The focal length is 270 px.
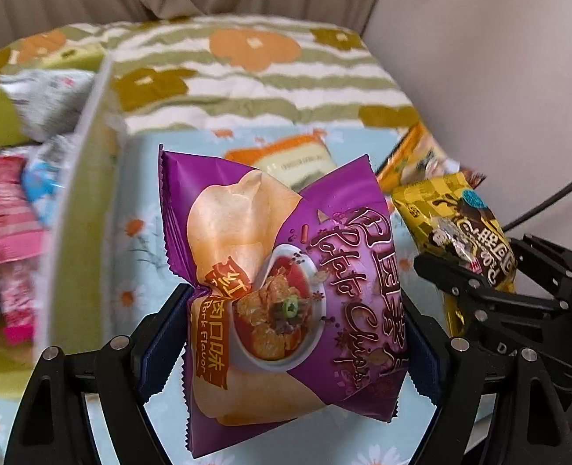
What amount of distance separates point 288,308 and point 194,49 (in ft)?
2.926

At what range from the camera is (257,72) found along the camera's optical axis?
0.686m

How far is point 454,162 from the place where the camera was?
286 mm

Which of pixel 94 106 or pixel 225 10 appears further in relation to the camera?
pixel 225 10

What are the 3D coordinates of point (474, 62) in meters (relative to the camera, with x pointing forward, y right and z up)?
(0.566, 0.592, 0.523)

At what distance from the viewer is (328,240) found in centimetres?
7.7

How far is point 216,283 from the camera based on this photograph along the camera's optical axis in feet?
0.283

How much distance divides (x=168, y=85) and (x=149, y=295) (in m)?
0.593

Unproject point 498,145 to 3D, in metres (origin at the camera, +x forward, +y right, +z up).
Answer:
(0.575, 0.618, 0.242)

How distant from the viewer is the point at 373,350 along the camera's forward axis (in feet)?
0.231

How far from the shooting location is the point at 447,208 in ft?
0.549

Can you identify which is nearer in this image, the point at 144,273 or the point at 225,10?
the point at 144,273

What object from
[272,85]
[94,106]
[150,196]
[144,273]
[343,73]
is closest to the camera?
[94,106]

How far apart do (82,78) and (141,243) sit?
0.176m

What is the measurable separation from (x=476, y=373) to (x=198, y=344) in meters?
0.085

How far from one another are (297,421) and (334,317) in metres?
0.191

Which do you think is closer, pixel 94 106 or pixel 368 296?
pixel 368 296

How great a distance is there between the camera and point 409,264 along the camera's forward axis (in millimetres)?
284

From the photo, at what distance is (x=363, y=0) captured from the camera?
0.900 meters

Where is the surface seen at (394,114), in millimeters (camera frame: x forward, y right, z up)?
(685, 314, 340)

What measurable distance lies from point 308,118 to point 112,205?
0.541m

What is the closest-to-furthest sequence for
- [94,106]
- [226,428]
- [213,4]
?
1. [226,428]
2. [94,106]
3. [213,4]

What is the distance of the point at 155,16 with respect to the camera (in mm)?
817
